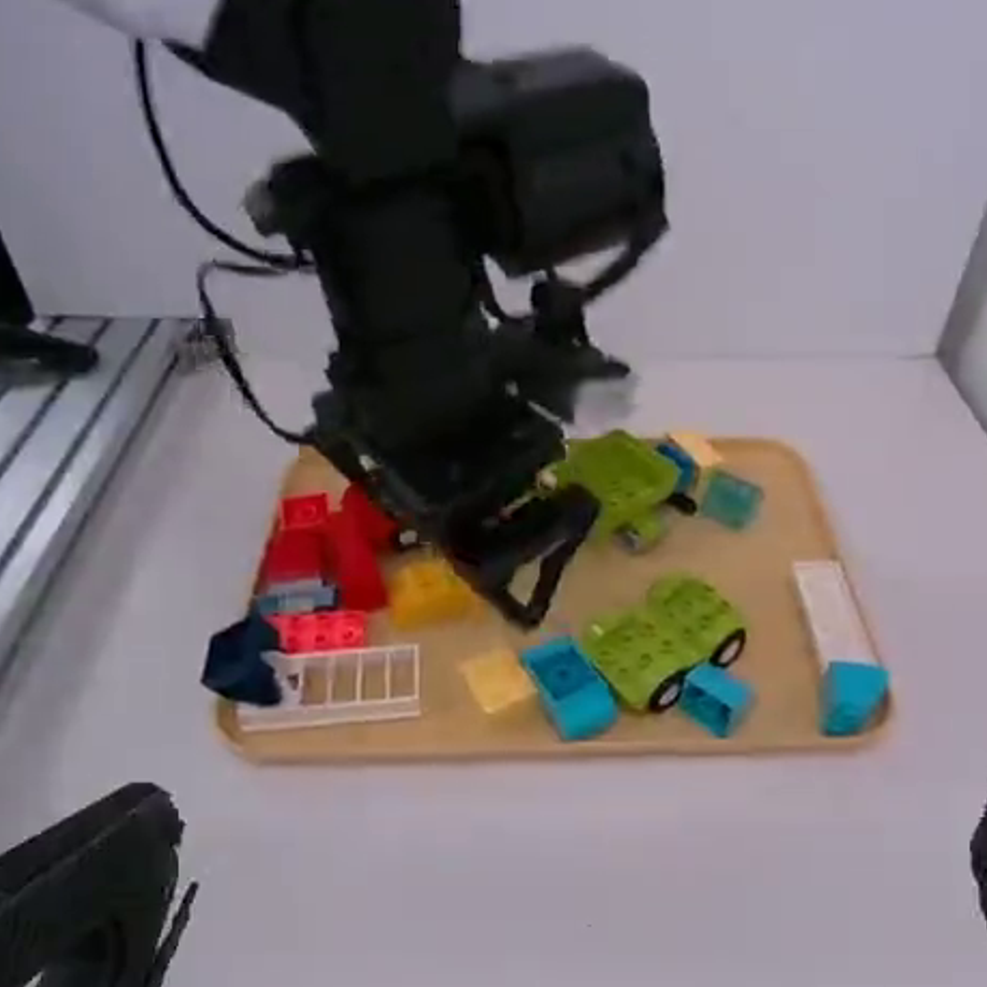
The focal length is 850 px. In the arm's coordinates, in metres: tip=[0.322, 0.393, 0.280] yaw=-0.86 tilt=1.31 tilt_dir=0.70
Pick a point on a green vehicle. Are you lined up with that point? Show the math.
Green vehicle: at (665, 639)
Going straight down, the gripper lands: below the picture
Error right in the picture ≈ 0.060 m
Error up in the picture ≈ 0.273 m
Picture right, in the arm's axes = (cos(yaw), sin(yaw)) = (cos(-0.86), sin(-0.86)) = (0.652, -0.758)
Picture up, in the arm's axes = (-sin(yaw), cos(yaw)) = (0.758, 0.652)
Move = error right × picture right + error up × picture up = 0.060 × (0.652, -0.758) + 0.273 × (0.758, 0.652) = (0.246, 0.133) m
New position = tip + move = (0.322, 0.393) + (0.246, 0.133) = (0.568, 0.526) m
Distance to move = √(0.246² + 0.133²) = 0.280 m
Lined up (within 0.02 m)? 0.280 ≥ 0.02, so no
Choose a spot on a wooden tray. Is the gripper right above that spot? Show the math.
Wooden tray: at (768, 734)
Going straight down, the gripper lands: below the picture
Error right in the picture ≈ 0.116 m
Error up in the picture ≈ 0.225 m
Picture right, in the arm's axes = (cos(yaw), sin(yaw)) = (cos(-0.86), sin(-0.86)) = (0.652, -0.758)
Picture up, in the arm's axes = (-sin(yaw), cos(yaw)) = (0.758, 0.652)
Move = error right × picture right + error up × picture up = 0.116 × (0.652, -0.758) + 0.225 × (0.758, 0.652) = (0.246, 0.059) m
New position = tip + move = (0.322, 0.393) + (0.246, 0.059) = (0.568, 0.452) m
Distance to move = √(0.246² + 0.059²) = 0.253 m
Lined up (within 0.02 m)? 0.253 ≥ 0.02, so no
